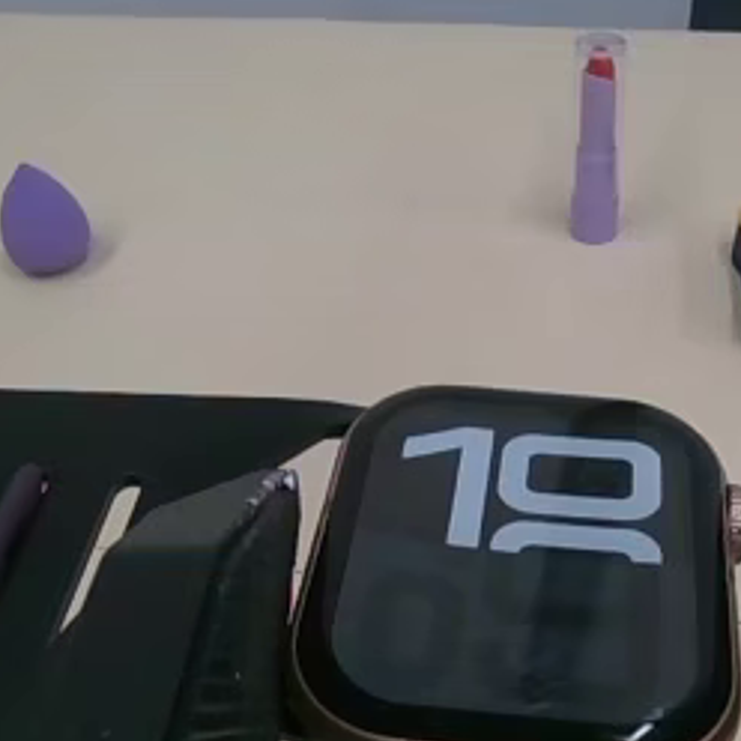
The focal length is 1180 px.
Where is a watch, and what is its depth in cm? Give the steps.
Location: (518, 625)
Endpoints: (310, 575), (732, 613)
Apparent span = √((732 − 310)² + (613 − 575)²) = 424 px
Physical span ≈ 3.4 cm
Distance from the camera = focal length × physical span / apparent span = 1180 × 3.4 / 424 = 9.5 cm
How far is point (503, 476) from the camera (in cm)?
10.4
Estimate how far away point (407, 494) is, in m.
0.103
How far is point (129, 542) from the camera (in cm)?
7.9
